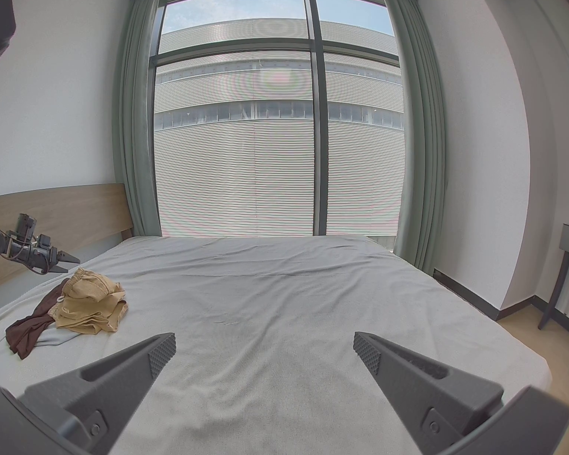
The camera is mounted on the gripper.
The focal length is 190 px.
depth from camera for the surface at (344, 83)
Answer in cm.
136.1 cm

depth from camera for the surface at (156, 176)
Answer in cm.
143.4 cm

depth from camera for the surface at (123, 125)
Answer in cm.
114.0 cm

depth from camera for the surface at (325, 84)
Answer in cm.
130.5 cm

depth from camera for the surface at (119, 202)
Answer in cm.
121.2 cm

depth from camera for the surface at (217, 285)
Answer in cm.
71.3 cm

